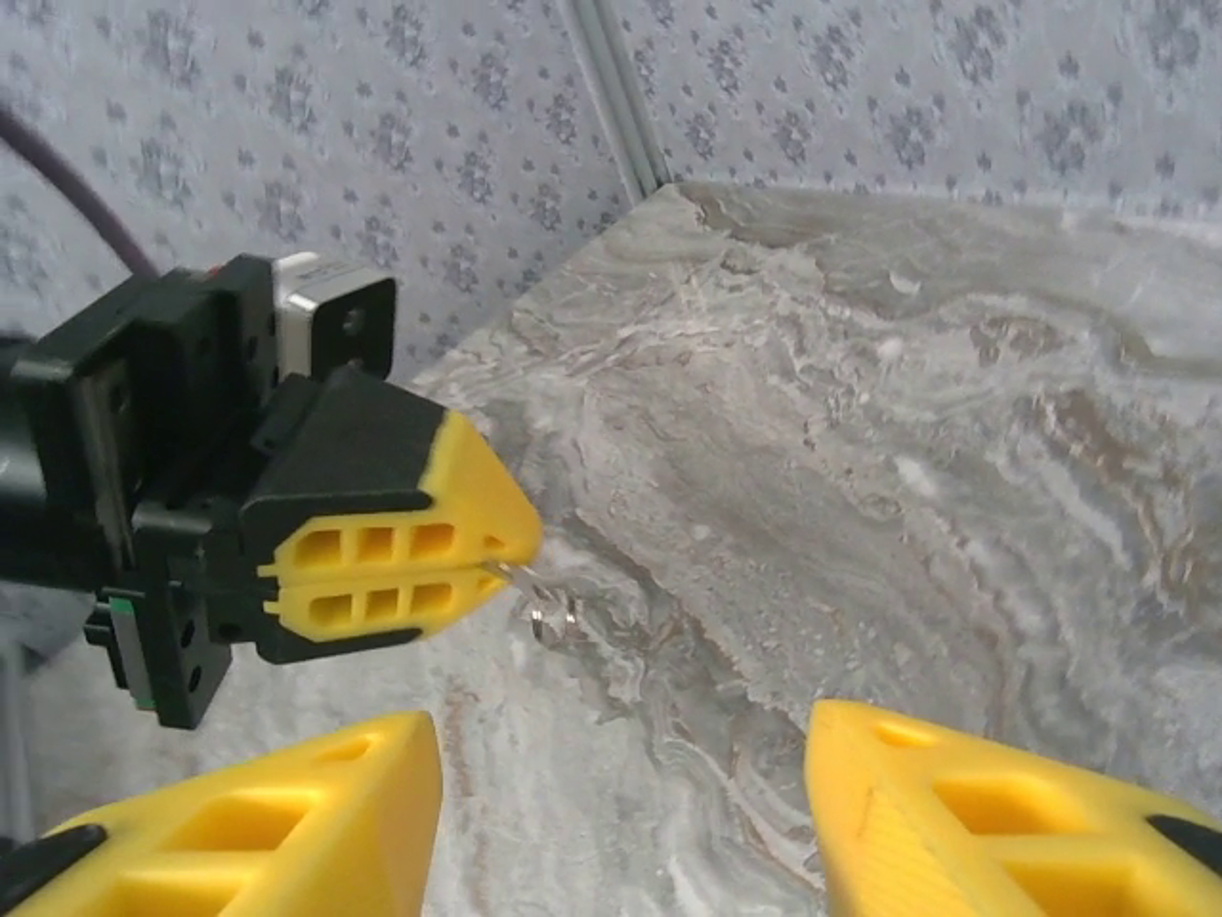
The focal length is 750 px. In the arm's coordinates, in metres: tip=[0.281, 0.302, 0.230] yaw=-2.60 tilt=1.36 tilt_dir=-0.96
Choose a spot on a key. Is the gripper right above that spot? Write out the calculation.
Key: at (516, 574)
Spot straight below the gripper: below the image
Offset right in the image ≈ -0.043 m
Offset up in the image ≈ 0.080 m
Image right, in the arm's axes = (cos(yaw), sin(yaw)) = (cos(-2.60), sin(-2.60)) = (-0.857, -0.516)
Image up, in the arm's axes = (-sin(yaw), cos(yaw)) = (0.516, -0.857)
Move = offset right × image right + offset up × image up = -0.043 × (-0.857, -0.516) + 0.080 × (0.516, -0.857) = (0.078, -0.046) m
Target = tip + move = (0.281, 0.302) + (0.078, -0.046) = (0.359, 0.256) m
Distance to move = √(0.078² + (-0.046)²) = 0.091 m
Lined up (within 0.02 m)? 0.091 ≥ 0.02, so no
